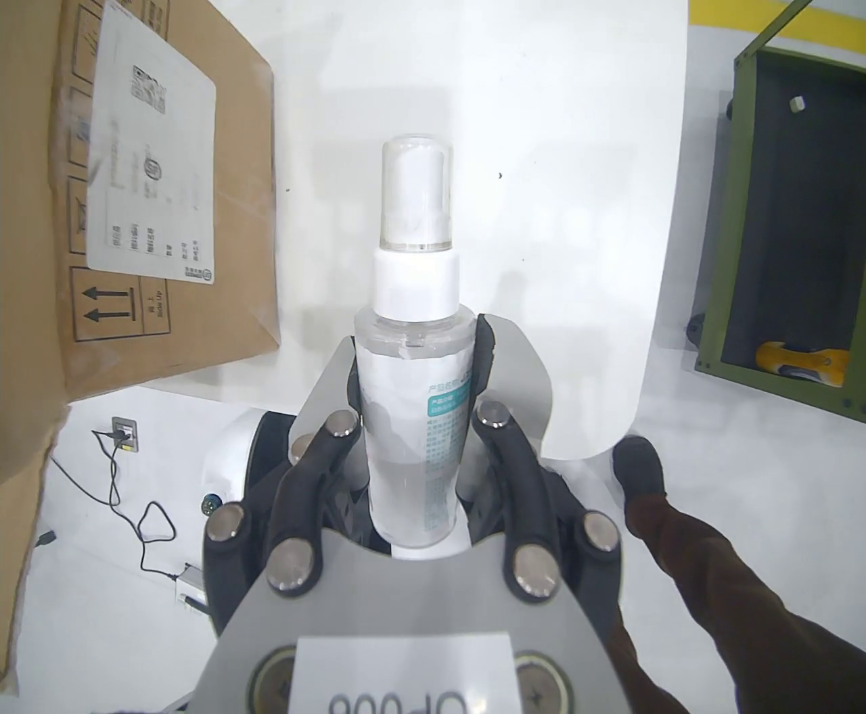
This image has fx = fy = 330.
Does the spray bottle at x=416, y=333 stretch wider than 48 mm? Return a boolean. false
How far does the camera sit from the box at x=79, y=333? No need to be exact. 14 cm
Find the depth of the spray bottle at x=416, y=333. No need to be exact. 9 cm
